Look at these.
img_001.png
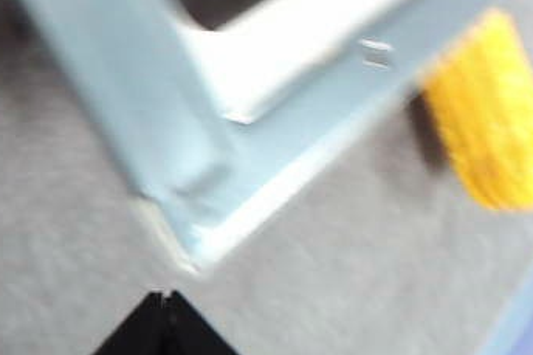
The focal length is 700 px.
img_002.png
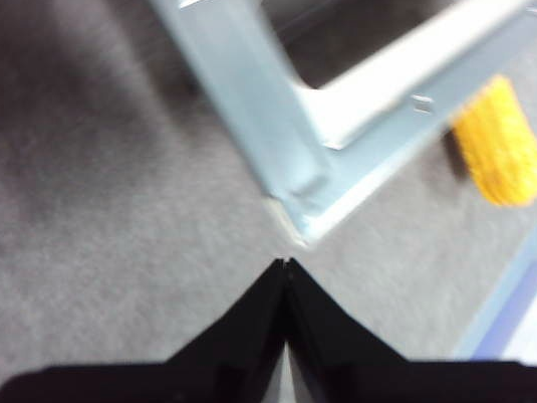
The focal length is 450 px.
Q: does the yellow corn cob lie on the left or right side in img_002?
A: right
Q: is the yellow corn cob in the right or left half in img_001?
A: right
